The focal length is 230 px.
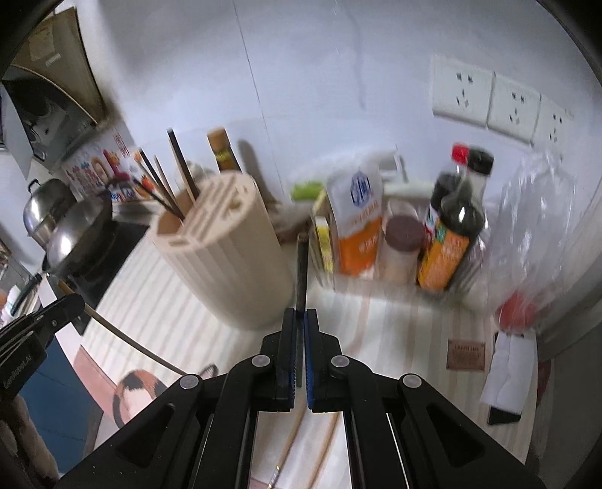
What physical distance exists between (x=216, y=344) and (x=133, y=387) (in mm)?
209

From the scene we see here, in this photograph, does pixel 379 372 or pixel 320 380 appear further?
pixel 379 372

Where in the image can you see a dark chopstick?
(301, 275)

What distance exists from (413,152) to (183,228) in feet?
1.08

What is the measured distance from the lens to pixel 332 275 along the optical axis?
360mm

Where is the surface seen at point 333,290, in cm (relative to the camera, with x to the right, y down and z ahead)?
(5.5, 5.7, 38.0)

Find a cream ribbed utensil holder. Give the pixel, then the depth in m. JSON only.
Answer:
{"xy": [233, 260], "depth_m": 0.233}

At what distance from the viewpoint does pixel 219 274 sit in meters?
0.23

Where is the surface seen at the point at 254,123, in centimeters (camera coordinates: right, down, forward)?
(-7.6, -22.6, 34.2)

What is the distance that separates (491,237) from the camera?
22.6 cm

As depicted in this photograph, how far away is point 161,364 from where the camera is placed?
0.33m

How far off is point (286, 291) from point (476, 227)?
272mm

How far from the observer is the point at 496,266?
22.1 cm

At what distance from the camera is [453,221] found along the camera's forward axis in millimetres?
221

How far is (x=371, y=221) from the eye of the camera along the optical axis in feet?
1.02

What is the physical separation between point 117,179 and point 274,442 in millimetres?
869

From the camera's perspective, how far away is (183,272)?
8.96 inches

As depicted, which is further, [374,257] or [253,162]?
[253,162]
